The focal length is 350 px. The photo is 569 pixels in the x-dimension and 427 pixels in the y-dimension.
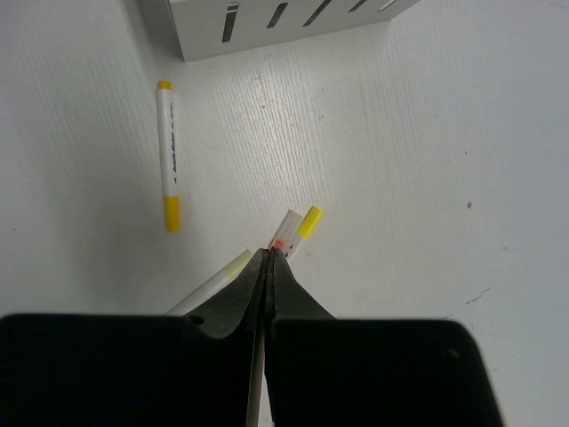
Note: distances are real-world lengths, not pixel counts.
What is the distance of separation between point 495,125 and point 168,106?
32.0 centimetres

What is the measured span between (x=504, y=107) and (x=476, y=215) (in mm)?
114

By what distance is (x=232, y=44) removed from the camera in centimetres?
26.4

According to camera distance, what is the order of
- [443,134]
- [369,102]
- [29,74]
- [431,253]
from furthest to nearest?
1. [431,253]
2. [443,134]
3. [369,102]
4. [29,74]

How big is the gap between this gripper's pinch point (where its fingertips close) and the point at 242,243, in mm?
175

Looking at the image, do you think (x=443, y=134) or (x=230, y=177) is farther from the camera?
(x=443, y=134)

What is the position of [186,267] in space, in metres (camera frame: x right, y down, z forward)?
(-0.089, 0.044, 0.314)

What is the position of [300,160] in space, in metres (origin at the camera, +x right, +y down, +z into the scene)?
(0.015, -0.053, 0.318)

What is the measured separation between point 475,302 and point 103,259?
0.391m

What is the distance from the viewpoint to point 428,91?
1.088ft

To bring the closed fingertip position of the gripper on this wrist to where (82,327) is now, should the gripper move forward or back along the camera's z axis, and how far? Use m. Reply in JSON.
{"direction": "back", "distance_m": 0.116}

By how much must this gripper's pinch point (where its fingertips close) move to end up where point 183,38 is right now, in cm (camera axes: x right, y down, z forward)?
(-6.0, -13.4, 7.7)

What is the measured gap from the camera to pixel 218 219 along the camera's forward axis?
312 mm

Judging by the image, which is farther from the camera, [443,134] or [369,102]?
[443,134]

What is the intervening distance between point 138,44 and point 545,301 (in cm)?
51.5

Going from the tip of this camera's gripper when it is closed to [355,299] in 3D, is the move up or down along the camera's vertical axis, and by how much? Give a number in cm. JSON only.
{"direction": "down", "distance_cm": 6.6}

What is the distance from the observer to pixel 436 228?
1.194 feet

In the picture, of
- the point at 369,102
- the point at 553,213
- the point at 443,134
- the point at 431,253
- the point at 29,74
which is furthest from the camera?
the point at 553,213

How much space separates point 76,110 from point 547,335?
567 mm

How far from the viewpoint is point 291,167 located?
317 millimetres

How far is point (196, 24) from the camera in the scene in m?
0.208

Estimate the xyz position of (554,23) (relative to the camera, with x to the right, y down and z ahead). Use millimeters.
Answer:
(270, -196, 347)

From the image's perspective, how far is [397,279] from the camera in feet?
1.200

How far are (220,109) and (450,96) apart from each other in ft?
0.728

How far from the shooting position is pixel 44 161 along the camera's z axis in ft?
0.895

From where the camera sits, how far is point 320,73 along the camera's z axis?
0.306 metres

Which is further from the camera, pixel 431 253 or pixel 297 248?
pixel 431 253
